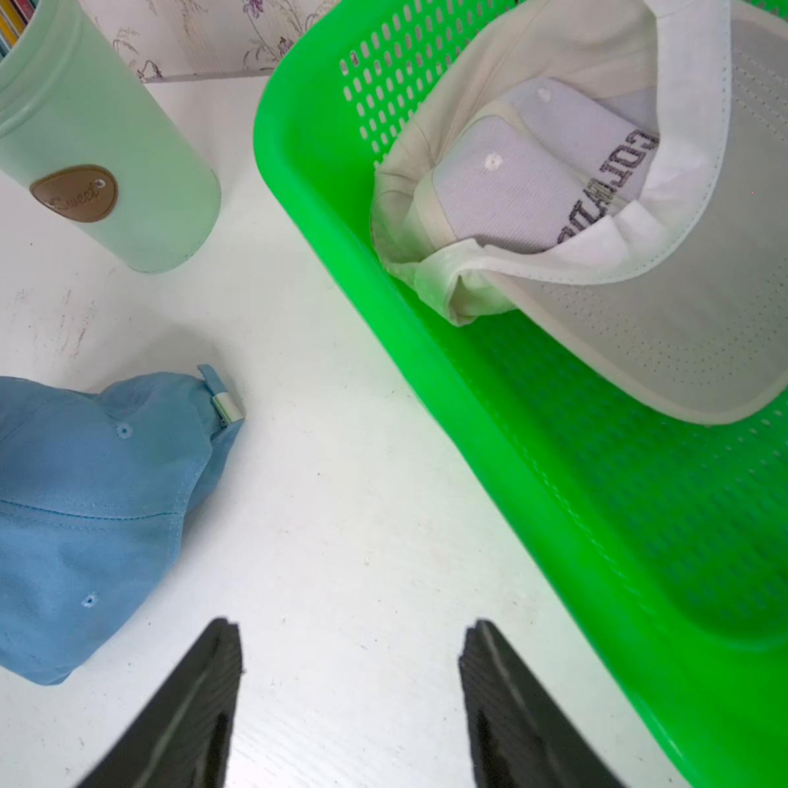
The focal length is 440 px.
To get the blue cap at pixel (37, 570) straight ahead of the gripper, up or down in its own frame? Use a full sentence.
For pointing at the blue cap at pixel (37, 570), the required vertical shift in the tool frame is down.
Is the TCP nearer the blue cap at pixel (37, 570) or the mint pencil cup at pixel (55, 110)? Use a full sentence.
Weighing the blue cap at pixel (37, 570) against the mint pencil cup at pixel (55, 110), the one closer to the hand is the blue cap.
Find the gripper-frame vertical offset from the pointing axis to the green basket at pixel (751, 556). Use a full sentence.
The up/down move of the end effector in its own frame that lines it up with the green basket at pixel (751, 556) is 0.059 meters down.
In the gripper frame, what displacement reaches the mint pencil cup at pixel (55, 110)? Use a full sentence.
In the end effector's own frame, reaching the mint pencil cup at pixel (55, 110) takes a move of 0.162 meters to the left, 0.109 meters up and 0.221 meters forward.
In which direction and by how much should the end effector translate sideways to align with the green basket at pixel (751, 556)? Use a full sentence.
The lateral offset of the green basket at pixel (751, 556) from the gripper fingertips is 0.178 meters to the right.
